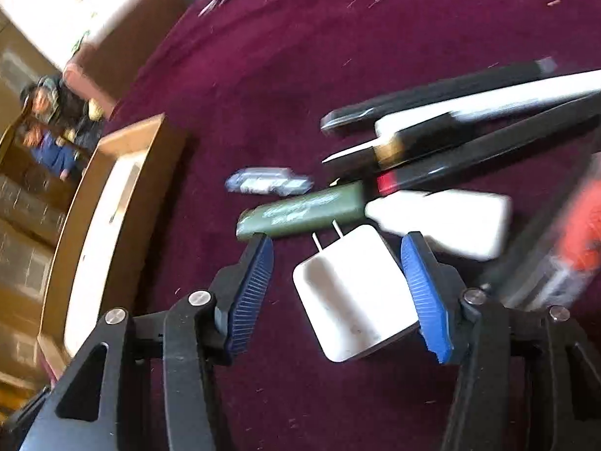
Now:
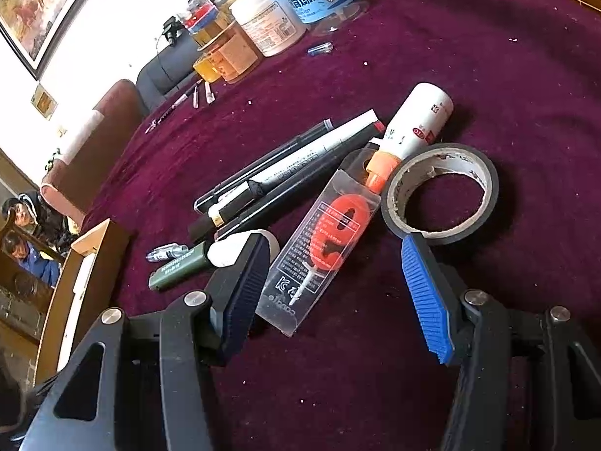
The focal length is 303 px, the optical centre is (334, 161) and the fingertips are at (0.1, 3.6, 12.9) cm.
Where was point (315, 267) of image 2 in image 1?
[570, 265]
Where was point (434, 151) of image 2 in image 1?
out of view
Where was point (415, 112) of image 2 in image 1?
out of view
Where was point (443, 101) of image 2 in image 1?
out of view
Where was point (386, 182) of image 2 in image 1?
out of view
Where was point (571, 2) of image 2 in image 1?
out of view
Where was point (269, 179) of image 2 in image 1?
[467, 116]
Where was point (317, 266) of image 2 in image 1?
[574, 265]
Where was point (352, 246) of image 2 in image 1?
out of view
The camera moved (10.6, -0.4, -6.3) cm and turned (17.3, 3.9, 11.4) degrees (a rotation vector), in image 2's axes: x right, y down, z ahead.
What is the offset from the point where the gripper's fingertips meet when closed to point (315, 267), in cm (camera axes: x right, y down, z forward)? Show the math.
In image 1: (570, 265)
Lens distortion: too large to triangulate
Depth by eye: about 14.3 cm
Right of the camera: about -1.0 cm
Down from the camera: about 5.2 cm
Offset = (right, down, depth) - fingertips = (-1.0, 5.2, 14.3) - (0.1, 3.6, 12.9) = (-1.1, 1.6, 1.4) cm
Would closing now pinch that exact spot? no
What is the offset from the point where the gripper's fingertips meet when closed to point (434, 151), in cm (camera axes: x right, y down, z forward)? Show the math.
In image 1: out of view, so can't triangulate
Depth by eye: about 14.8 cm
Right of the camera: about 5.1 cm
Down from the camera: about -0.5 cm
Offset = (right, down, depth) - fingertips = (5.1, -0.5, 14.8) - (0.1, 3.6, 12.9) = (5.0, -4.1, 1.9) cm
Would closing now pinch that exact spot? no
